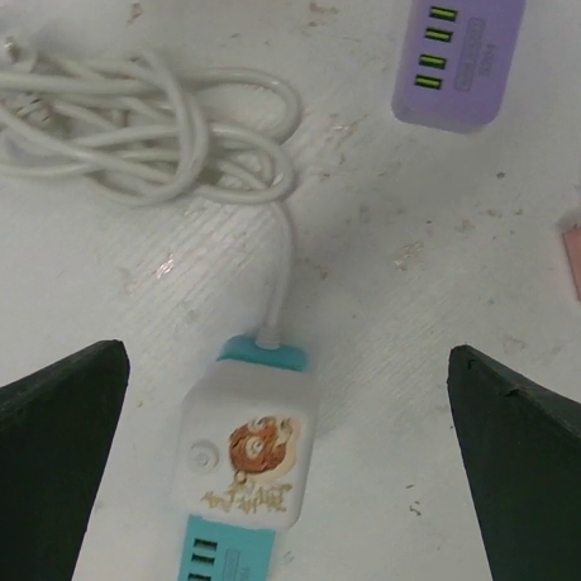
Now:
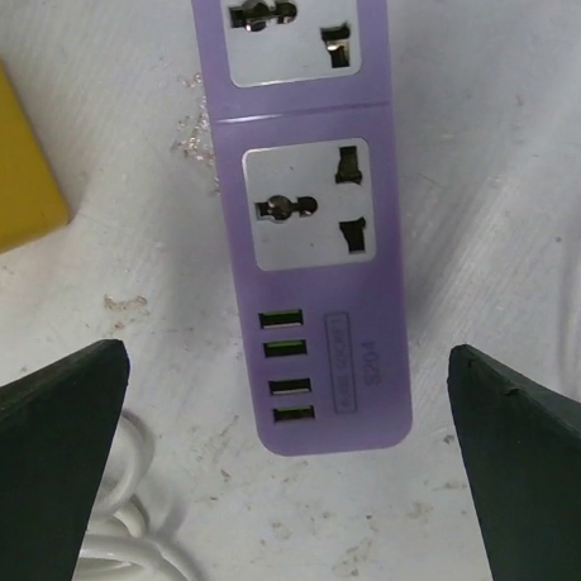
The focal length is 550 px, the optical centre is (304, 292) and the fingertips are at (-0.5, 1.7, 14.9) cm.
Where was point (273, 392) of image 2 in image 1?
[420, 64]
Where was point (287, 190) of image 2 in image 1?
out of view
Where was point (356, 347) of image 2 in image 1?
[482, 45]
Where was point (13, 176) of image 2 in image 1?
out of view
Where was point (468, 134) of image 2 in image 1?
out of view
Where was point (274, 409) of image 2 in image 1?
[416, 75]
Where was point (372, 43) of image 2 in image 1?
out of view
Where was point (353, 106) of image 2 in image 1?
out of view
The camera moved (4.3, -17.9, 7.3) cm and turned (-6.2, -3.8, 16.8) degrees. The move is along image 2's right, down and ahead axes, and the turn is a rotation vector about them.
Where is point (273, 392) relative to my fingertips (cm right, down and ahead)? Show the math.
Same point in image 1: (420, 64)
Lens distortion: small
Without the rotation = (420, 64) rotated by (6.2, 3.8, -16.8) degrees = (380, -44)
Disparity in y = -44 - 392 = -436 px
Pixels from centre = -44 - 292 = -336 px
Depth = (focal length × move down - pixels from centre × move ahead) / disparity = (550 × (-17.9) - (-336) × 7.3) / (-436) = (-9845 - (-2452.8)) / (-436) = -7392.2 / (-436) = 17.0 cm
Right of the camera = (x - centre x) × depth / focal length = (273 - 304) × 17.0 / 550 = -1.0 cm
Down from the camera = (y - centre y) × depth / focal length = (392 - 292) × 17.0 / 550 = 3.1 cm
From the fingertips = (right, down, depth) - fingertips = (-1.0, 3.1, 17.0) - (-0.5, 1.7, 14.9) = (-0.5, 1.4, 2.1) cm
Would the fingertips close on that exact spot? no
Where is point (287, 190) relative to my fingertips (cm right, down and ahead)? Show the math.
Same point in image 1: out of view, so can't triangulate
Depth ≈ 14.8 cm
Right of the camera = (x - centre x) × depth / focal length = (287 - 304) × 14.8 / 550 = -0.5 cm
Down from the camera = (y - centre y) × depth / focal length = (190 - 292) × 14.8 / 550 = -2.7 cm
From the fingertips = (right, down, depth) - fingertips = (-0.5, -2.7, 14.8) - (-0.5, 1.7, 14.9) = (0.0, -4.4, -0.1) cm
Would the fingertips close on that exact spot? no
